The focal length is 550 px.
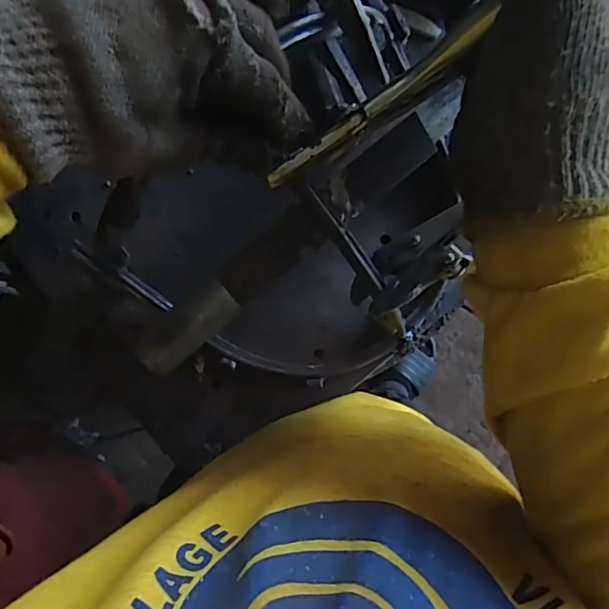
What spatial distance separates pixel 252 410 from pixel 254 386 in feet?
0.056

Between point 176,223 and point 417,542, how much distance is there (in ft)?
0.921

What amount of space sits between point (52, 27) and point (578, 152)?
0.639ft

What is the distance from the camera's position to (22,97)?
0.633ft

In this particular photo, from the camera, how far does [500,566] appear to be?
237mm

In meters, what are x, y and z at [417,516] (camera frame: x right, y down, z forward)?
(0.050, 0.095, 0.242)

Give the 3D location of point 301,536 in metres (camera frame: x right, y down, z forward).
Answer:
(-0.001, 0.097, 0.226)

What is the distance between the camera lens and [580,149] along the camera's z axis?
20.0 centimetres

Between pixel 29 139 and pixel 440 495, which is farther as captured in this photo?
pixel 440 495

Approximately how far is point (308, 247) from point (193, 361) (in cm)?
14.7

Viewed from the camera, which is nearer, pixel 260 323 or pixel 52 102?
pixel 52 102

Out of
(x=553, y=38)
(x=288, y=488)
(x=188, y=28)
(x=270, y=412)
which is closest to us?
(x=553, y=38)

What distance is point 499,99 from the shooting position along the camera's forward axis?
199 mm

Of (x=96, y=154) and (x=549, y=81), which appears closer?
(x=549, y=81)

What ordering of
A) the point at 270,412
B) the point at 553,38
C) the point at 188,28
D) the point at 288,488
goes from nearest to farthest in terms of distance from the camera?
the point at 553,38
the point at 188,28
the point at 288,488
the point at 270,412

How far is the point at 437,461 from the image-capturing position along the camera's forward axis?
11.30 inches

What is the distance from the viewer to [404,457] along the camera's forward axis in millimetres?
283

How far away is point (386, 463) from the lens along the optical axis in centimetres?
27.4

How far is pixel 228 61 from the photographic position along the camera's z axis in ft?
0.725

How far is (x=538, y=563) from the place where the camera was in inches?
9.32

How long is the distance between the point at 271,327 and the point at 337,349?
0.051 m

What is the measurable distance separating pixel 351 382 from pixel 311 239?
0.135m

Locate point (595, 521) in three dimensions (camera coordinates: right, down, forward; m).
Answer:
(0.115, 0.086, 0.214)
